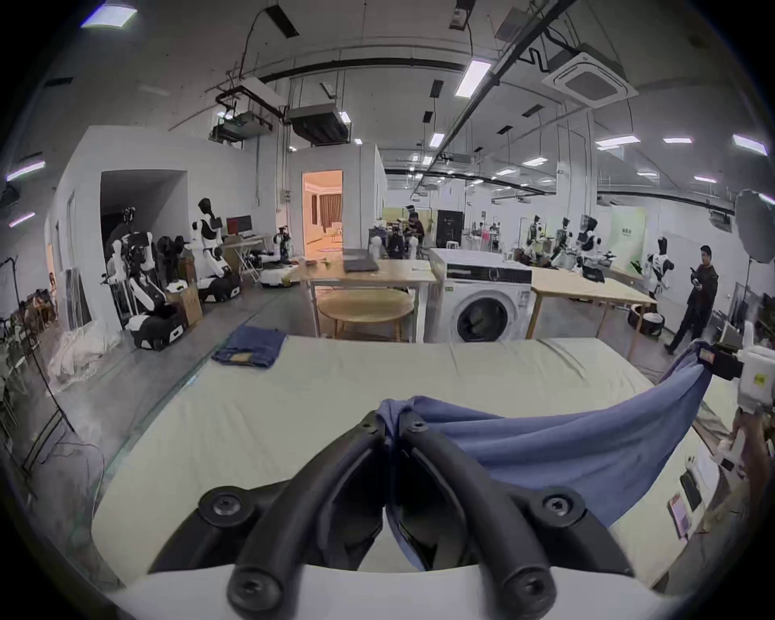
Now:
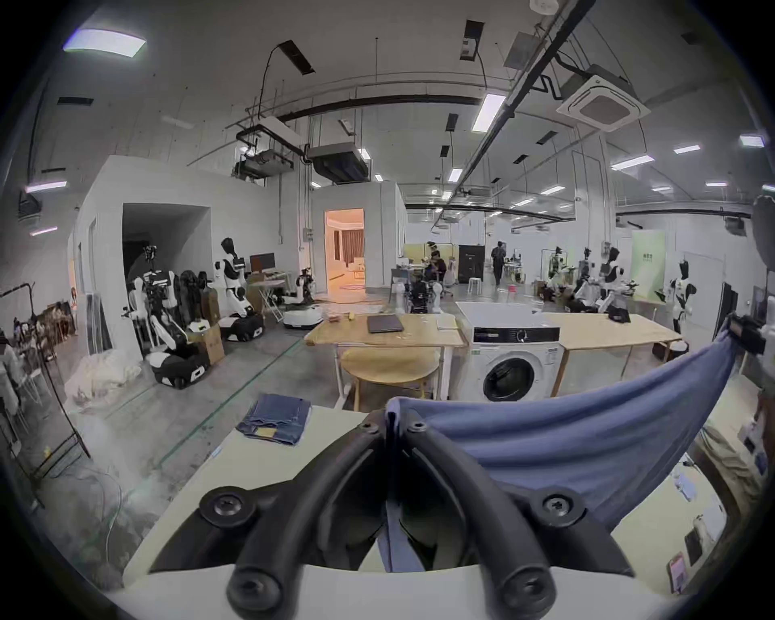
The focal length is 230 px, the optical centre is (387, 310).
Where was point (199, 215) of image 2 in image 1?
[176, 180]
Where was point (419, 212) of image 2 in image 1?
[399, 178]
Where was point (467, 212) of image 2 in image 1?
[448, 179]
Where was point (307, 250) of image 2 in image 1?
[284, 212]
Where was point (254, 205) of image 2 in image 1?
[231, 168]
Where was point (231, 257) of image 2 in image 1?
[209, 217]
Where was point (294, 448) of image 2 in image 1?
[269, 372]
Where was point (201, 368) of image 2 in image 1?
[180, 328]
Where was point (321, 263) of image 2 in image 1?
[299, 226]
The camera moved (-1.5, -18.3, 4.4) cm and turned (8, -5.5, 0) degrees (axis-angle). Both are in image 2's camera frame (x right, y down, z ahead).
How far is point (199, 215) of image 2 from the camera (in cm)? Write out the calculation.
Match in image 1: (176, 180)
Lens distortion: too large to triangulate
Depth by eye ≈ 333.3 cm
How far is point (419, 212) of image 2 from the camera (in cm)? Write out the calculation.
Match in image 1: (399, 178)
Lens distortion: too large to triangulate
Depth by eye ≈ 784.4 cm
